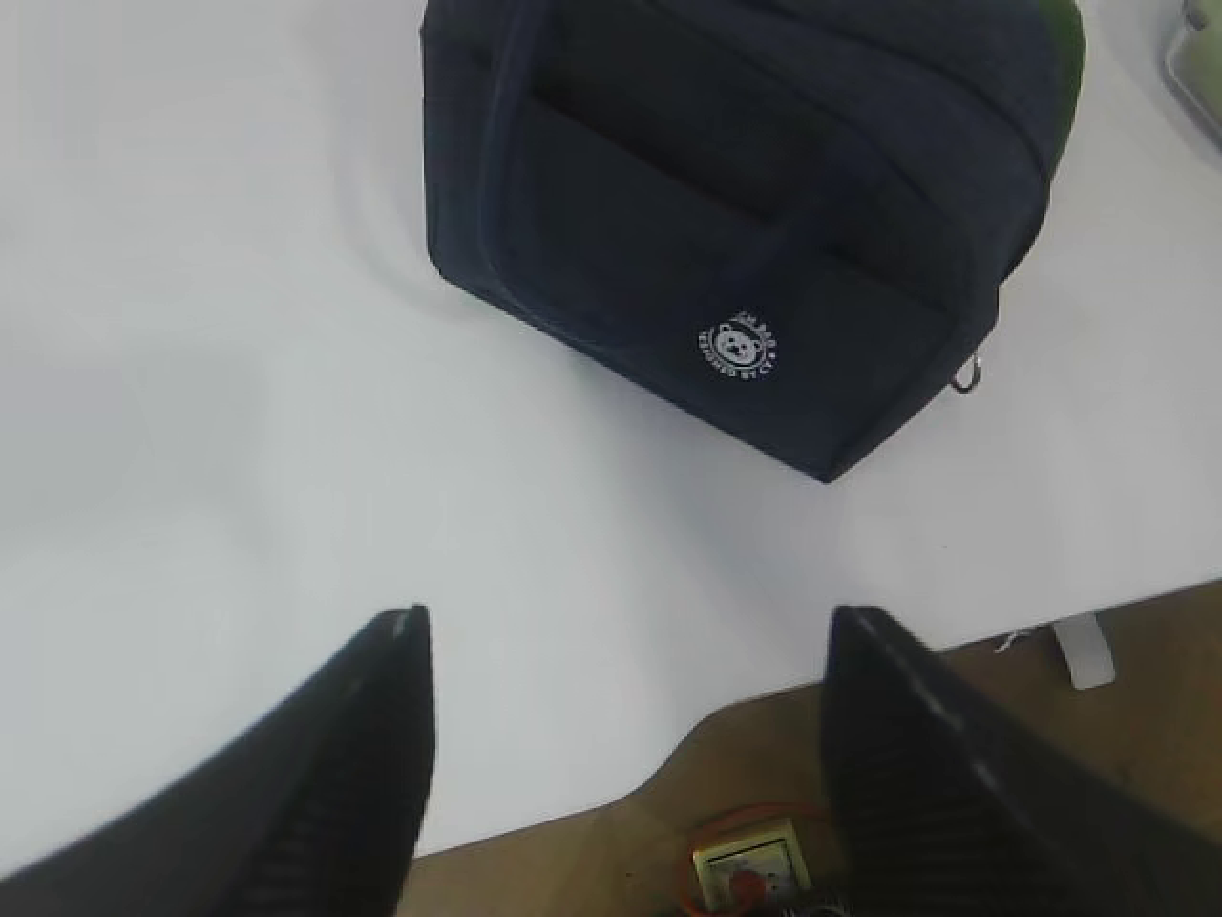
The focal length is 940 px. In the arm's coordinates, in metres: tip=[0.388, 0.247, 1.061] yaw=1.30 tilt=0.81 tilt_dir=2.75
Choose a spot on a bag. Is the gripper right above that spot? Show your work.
Bag: pixel (743, 213)
Spot straight below the gripper: (528, 814)
Error right in the image ≈ 0.062 m
Error up in the image ≈ 0.196 m
Image right, in the arm's axes = (cos(yaw), sin(yaw)) = (cos(1.30), sin(1.30)) = (0.267, 0.964)
Image up, in the arm's axes = (-sin(yaw), cos(yaw)) = (-0.964, 0.267)
Move = error right × image right + error up × image up = 0.062 × (0.267, 0.964) + 0.196 × (-0.964, 0.267) = (-0.172, 0.112) m
New position = tip + move = (0.388, 0.247) + (-0.172, 0.112) = (0.216, 0.359) m
Distance to move = √((-0.172)² + 0.112²) = 0.205 m
Lined up (within 0.02 m)? 0.205 ≥ 0.02, so no
